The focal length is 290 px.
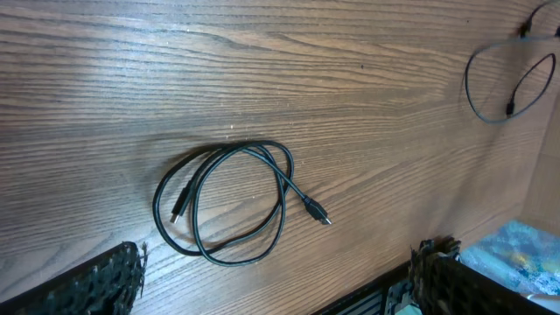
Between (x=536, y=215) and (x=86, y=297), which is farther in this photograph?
(x=536, y=215)

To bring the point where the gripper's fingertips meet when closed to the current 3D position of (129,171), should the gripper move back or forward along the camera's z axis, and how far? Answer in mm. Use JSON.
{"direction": "forward", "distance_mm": 132}

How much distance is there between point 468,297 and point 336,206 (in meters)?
0.31

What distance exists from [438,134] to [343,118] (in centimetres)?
22.5

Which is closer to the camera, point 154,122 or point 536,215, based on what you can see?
point 154,122

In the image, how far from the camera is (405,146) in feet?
1.39

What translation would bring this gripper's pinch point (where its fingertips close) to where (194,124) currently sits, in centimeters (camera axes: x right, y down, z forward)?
(-7.4, -6.2, 15.0)

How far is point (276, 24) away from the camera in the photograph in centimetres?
26.1

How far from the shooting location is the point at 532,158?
75.4 cm

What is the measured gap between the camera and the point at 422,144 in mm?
446

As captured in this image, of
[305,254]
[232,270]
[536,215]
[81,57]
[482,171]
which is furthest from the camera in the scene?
[536,215]

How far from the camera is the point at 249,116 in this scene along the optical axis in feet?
0.89

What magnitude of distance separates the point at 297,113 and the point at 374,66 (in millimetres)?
123

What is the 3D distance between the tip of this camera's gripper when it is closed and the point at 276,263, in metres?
0.27

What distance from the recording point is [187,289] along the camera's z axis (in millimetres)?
286

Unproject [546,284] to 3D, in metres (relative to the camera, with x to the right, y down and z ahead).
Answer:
(0.784, 0.375, 0.834)

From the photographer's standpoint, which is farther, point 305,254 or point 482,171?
point 482,171

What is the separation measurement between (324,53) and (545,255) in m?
0.97

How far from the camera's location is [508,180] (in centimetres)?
70.0

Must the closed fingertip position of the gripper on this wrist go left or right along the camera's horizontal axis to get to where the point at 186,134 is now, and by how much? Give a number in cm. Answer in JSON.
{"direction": "left", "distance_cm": 8.0}

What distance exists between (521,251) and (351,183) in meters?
0.84

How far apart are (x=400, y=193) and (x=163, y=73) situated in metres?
0.38

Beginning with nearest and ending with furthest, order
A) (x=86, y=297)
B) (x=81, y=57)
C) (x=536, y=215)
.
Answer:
(x=86, y=297)
(x=81, y=57)
(x=536, y=215)

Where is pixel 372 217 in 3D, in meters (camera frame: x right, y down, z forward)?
(0.136, 0.089, 0.425)

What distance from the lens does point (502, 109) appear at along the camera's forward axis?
1.879 ft

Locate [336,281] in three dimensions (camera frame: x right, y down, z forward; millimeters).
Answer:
(82, 183, 420)

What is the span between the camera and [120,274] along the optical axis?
0.08 meters
